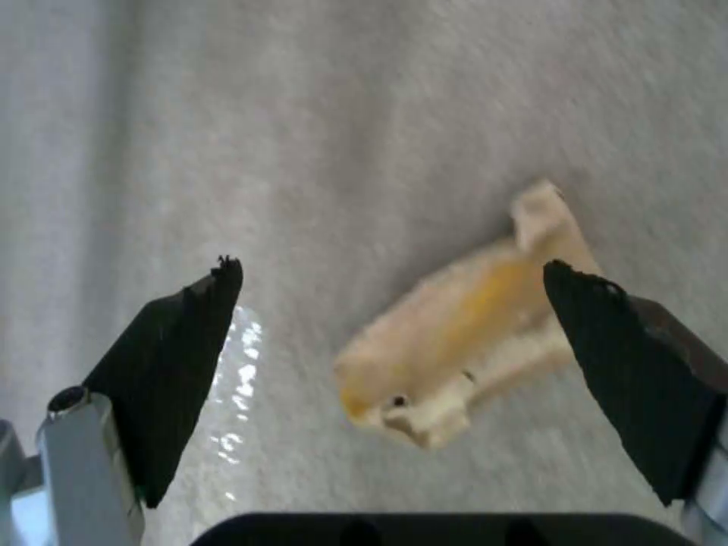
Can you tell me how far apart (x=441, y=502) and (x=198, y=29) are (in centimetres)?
35.9

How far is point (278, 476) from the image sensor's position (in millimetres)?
323

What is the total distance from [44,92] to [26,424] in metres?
0.29

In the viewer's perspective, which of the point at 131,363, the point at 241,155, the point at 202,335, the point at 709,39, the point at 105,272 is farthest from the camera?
the point at 105,272

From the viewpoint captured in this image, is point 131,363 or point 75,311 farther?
point 75,311

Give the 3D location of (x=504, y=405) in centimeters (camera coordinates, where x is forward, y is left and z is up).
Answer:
(25.8, -9.8, -6.8)

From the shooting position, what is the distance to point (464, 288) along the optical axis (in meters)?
0.24

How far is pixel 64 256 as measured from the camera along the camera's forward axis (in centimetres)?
40.3

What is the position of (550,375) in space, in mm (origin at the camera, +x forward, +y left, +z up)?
(248, -125, -51)

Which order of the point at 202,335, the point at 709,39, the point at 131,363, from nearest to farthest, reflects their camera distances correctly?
1. the point at 131,363
2. the point at 202,335
3. the point at 709,39

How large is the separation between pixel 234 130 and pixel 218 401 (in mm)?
183

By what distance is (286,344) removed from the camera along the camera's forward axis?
0.32m

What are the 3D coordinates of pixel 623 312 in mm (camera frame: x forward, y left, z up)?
(93, -65, -7)

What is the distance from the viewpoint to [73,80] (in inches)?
15.19

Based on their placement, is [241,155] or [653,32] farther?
[241,155]

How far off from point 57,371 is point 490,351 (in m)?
0.46

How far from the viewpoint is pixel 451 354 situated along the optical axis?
24.0cm

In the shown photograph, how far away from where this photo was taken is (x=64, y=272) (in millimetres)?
404

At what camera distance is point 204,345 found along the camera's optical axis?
0.315 ft

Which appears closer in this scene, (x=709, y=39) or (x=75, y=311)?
(x=709, y=39)

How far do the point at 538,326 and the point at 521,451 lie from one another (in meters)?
0.07

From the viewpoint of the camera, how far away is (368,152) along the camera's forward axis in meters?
0.28

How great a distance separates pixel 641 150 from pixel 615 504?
165 millimetres
